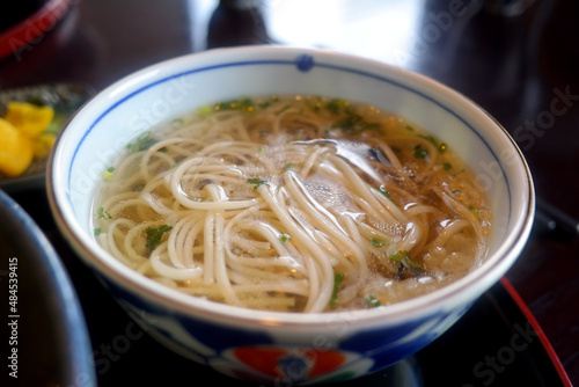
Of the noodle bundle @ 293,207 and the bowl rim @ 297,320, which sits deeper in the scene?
noodle bundle

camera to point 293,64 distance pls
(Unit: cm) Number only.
31.0

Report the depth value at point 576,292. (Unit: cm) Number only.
30.0

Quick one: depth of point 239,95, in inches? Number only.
12.7

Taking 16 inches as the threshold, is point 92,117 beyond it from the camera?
No

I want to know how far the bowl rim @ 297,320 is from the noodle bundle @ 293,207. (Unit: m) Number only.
0.082

